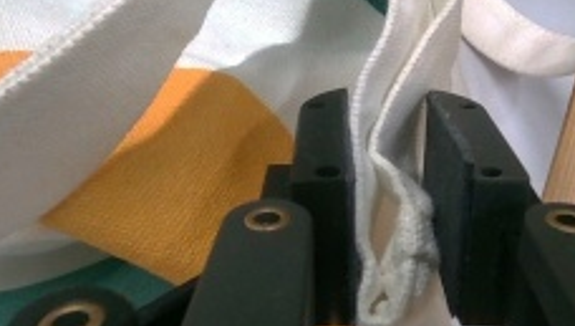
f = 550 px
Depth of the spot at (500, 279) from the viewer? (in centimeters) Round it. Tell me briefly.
I'd say 8cm.
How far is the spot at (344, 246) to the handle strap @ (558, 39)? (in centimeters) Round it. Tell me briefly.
I'd say 15cm.
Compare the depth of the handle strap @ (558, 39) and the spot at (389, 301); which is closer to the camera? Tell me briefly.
Closer: the spot at (389, 301)
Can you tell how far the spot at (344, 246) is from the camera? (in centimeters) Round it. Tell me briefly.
The depth is 8cm.
